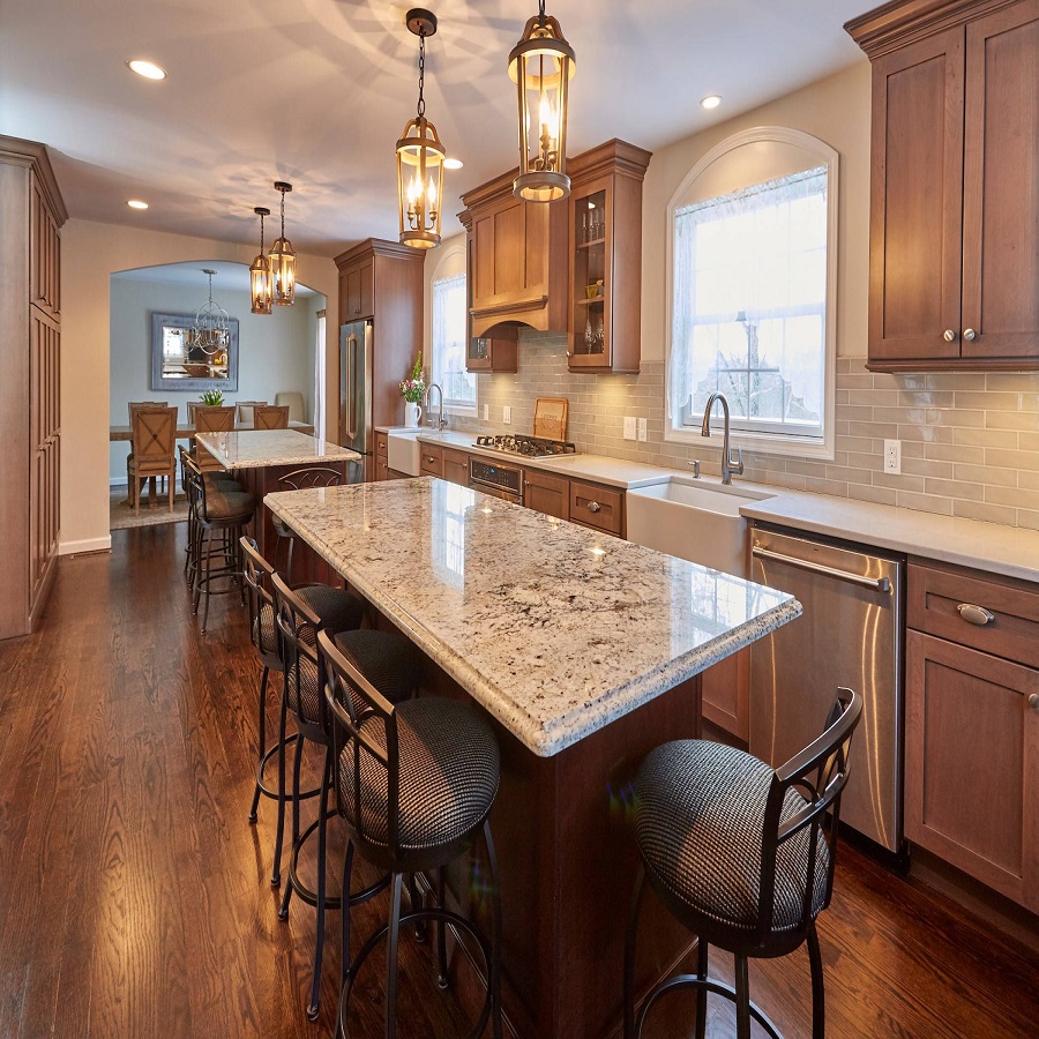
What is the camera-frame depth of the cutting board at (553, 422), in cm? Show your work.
Edges: (550, 396), (550, 440)
Real span across the line of sight ≈ 29.2 cm
Apparent span = 440 − 396 = 44 px
Focal length ≈ 650 px
Depth = focal length × real span / apparent span = 650 × 29.2 / 44 = 431.4 cm
